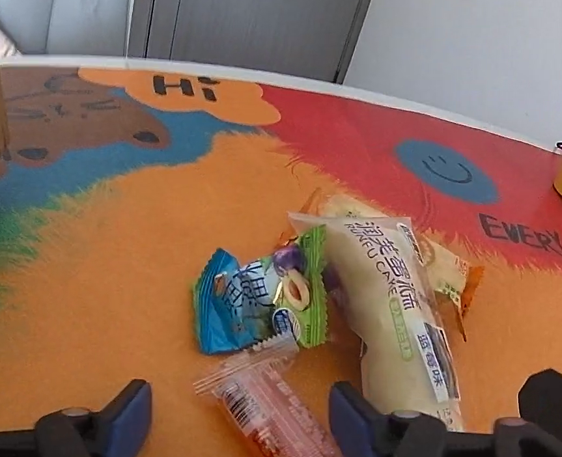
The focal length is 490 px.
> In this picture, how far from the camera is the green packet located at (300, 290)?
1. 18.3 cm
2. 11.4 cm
1. 18.3 cm
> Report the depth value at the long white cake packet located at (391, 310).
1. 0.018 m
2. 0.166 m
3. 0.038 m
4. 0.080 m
2. 0.166 m
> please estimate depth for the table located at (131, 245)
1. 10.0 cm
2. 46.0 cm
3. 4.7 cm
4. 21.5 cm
4. 21.5 cm
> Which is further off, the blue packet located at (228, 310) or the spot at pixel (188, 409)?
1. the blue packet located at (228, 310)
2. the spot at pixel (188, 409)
1. the blue packet located at (228, 310)
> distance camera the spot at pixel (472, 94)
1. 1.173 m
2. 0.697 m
1. 1.173 m
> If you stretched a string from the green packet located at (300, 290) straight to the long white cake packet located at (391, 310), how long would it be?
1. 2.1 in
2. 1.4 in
2. 1.4 in
